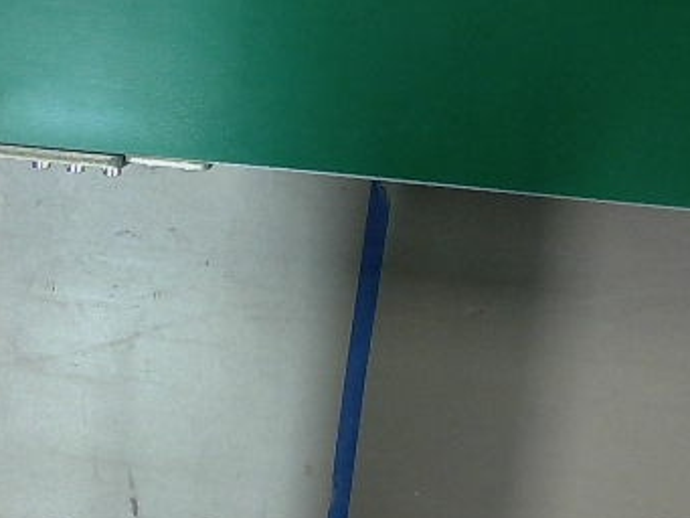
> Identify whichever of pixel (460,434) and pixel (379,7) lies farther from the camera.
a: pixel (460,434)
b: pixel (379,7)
a
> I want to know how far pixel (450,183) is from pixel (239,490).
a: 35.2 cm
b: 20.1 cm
b
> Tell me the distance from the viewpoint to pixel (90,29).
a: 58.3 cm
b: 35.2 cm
b
